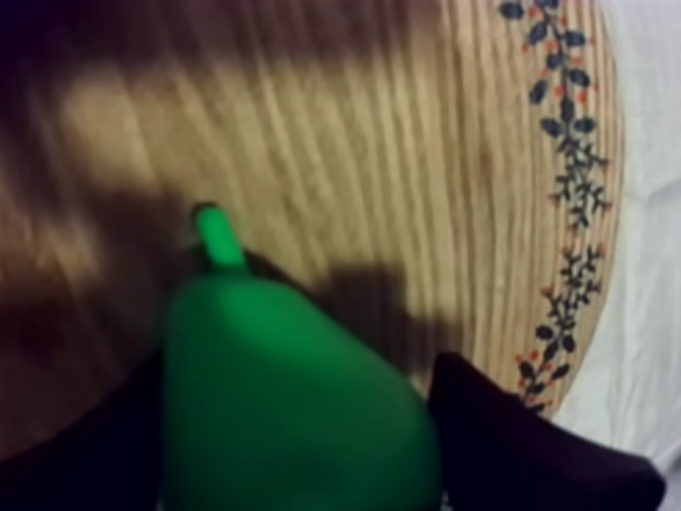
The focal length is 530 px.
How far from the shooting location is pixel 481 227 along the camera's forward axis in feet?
0.482

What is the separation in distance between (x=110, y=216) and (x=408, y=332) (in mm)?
89

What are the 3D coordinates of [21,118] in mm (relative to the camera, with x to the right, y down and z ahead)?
(-75, -33, 105)

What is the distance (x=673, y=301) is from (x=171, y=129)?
222 millimetres

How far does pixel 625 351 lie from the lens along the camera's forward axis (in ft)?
0.681

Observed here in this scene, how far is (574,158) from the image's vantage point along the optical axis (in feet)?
0.474

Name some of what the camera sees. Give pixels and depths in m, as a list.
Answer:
- pear (288, 409): 0.094 m
- board (383, 163): 0.136 m

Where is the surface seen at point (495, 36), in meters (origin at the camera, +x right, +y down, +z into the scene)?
(0.043, -0.059, 0.129)

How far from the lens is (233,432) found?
0.303ft

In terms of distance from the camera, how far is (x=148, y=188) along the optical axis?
12.1cm

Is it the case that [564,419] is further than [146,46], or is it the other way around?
[564,419]

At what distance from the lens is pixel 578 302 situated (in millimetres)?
161

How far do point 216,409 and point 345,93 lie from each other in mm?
81

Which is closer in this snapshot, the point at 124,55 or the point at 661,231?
the point at 124,55

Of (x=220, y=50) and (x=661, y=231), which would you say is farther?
(x=661, y=231)

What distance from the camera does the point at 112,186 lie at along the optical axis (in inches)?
4.64

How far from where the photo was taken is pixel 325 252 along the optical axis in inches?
5.47

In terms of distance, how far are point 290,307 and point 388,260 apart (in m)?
0.043
